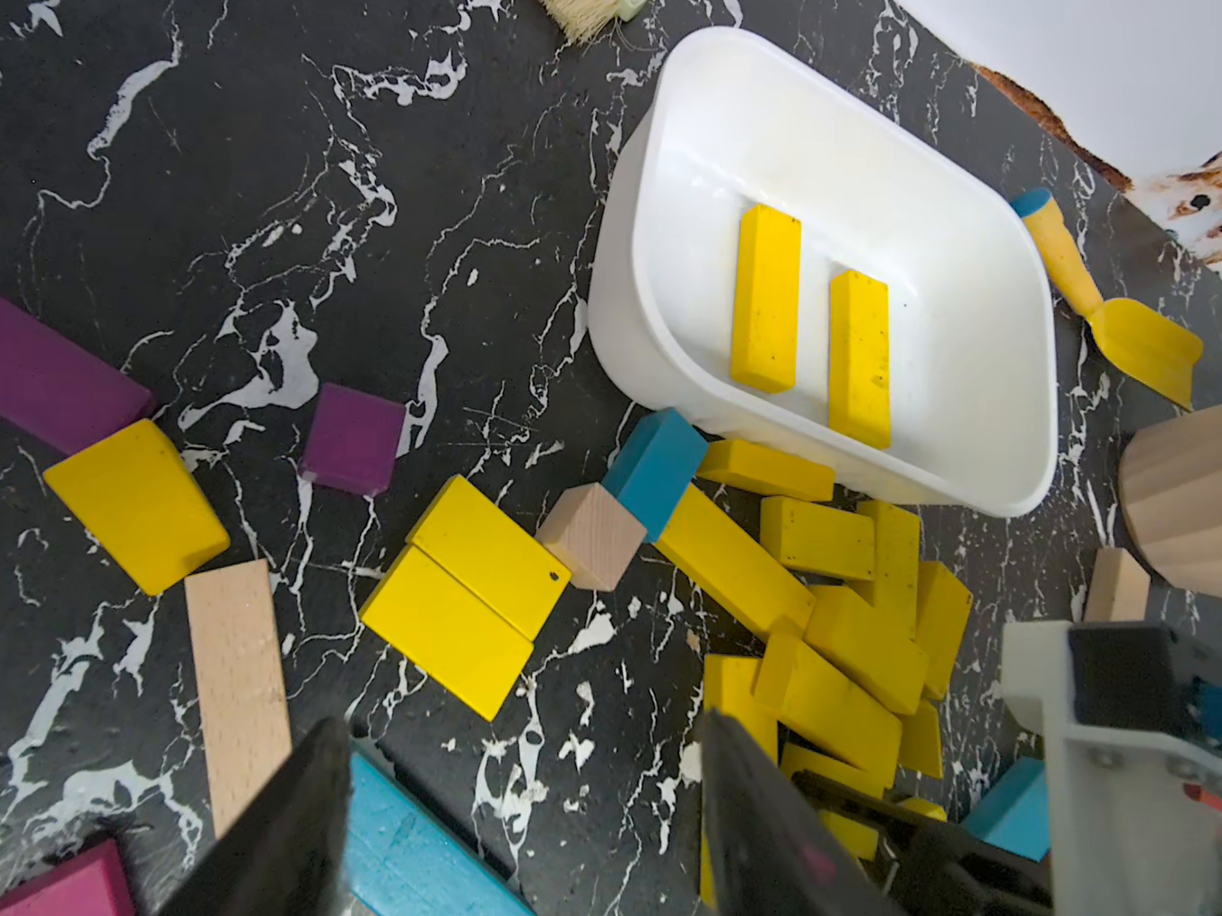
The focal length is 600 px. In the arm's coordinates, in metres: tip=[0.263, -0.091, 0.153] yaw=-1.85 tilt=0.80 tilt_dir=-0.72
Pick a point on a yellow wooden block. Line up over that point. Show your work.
Yellow wooden block: pixel (425, 614)
Where the gripper would land: (374, 645)
Error right in the picture ≈ 0.014 m
Error up in the picture ≈ 0.011 m
Picture right, in the arm's axes = (cos(yaw), sin(yaw)) = (cos(-1.85), sin(-1.85)) = (-0.276, -0.961)
Picture up, in the arm's axes = (-sin(yaw), cos(yaw)) = (0.961, -0.276)
Move = error right * picture right + error up * picture up = 0.014 * (-0.276, -0.961) + 0.011 * (0.961, -0.276) = (0.007, -0.016) m
Goal = tip + move = (0.263, -0.091) + (0.007, -0.016) = (0.270, -0.107) m
Distance to move = sqrt(0.007^2 + (-0.016)^2) = 0.017 m
Lined up already (within 0.02 m)? 0.017 < 0.02, so yes
